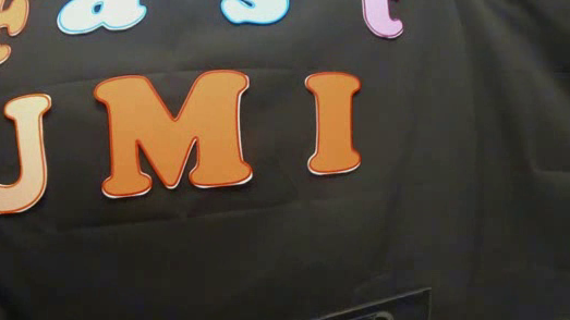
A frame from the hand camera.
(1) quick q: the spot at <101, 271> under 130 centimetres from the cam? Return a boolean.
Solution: True
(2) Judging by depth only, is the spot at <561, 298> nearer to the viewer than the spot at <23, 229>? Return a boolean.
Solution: False
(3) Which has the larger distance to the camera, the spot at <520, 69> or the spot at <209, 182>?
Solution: The spot at <520, 69> is the more distant one.
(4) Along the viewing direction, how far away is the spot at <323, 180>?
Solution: I'd estimate 103.4 centimetres.
